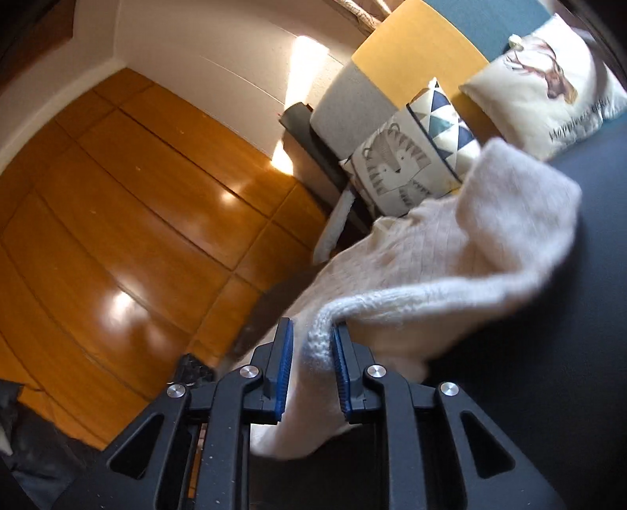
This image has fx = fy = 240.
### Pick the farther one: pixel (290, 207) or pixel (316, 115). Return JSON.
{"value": "pixel (290, 207)"}

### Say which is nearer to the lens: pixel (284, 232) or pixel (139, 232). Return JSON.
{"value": "pixel (139, 232)"}

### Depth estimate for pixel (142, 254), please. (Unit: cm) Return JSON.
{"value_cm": 95.6}

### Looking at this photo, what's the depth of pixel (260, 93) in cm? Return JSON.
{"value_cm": 111.7}

